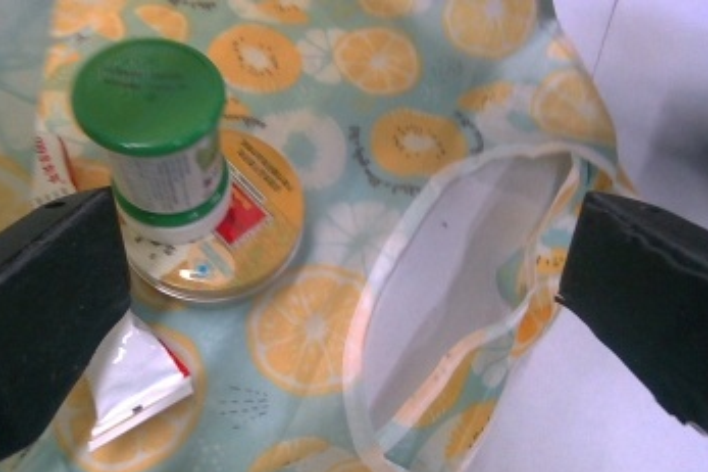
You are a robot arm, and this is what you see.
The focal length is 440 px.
Estimate the distance that separates the bag near [423, 103] and the round tin near [213, 270].
A: 4.2 cm B: 2.3 cm C: 14.6 cm D: 7.8 cm
Answer: C
Jaw opening for the green cap near [147, 95]?
A: 3.9 cm B: 0.7 cm C: 2.2 cm D: 1.3 cm
Answer: A
For this image, determine the depth of the bag.
A: 2.5 cm B: 5.2 cm C: 23.1 cm D: 11.0 cm
Answer: C
From this vantage point, how far off is the round tin near [213, 270]?
A: 15.4 cm B: 7.7 cm
Answer: A
